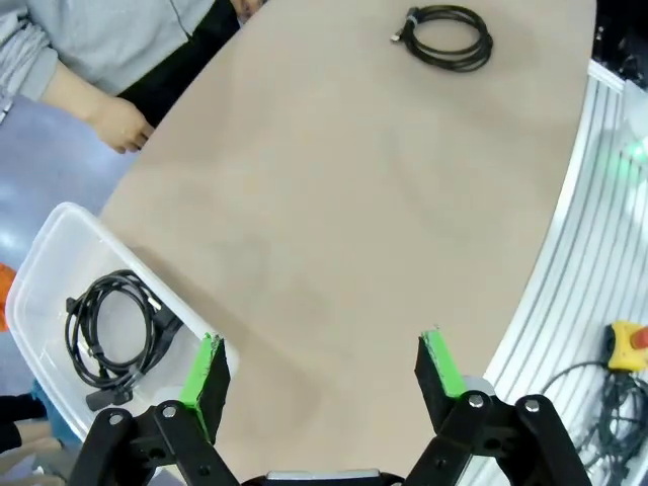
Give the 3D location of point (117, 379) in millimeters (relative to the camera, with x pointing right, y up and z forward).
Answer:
(-254, -161, 385)

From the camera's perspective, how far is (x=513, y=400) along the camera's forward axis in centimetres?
50.8

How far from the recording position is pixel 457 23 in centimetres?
53.0

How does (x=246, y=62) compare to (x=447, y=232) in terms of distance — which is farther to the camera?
(x=246, y=62)

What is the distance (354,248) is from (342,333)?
0.106m

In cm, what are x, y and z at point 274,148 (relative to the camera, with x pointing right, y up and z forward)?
(-6.9, 14.4, 50.7)

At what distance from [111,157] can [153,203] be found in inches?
58.33

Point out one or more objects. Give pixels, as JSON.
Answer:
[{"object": "clear plastic bin", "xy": [41, 294]}]

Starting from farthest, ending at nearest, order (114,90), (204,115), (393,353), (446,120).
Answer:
(114,90)
(204,115)
(446,120)
(393,353)

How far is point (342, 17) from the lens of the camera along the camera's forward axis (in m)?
0.560

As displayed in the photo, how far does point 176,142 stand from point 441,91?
0.419 m

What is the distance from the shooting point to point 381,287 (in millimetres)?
441

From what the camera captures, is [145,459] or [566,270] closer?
[145,459]

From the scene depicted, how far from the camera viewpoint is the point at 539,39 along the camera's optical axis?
506mm

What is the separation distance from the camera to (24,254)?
160.6cm

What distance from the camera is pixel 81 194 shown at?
64.41 inches

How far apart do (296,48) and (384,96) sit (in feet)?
0.597

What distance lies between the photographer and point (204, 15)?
594 millimetres
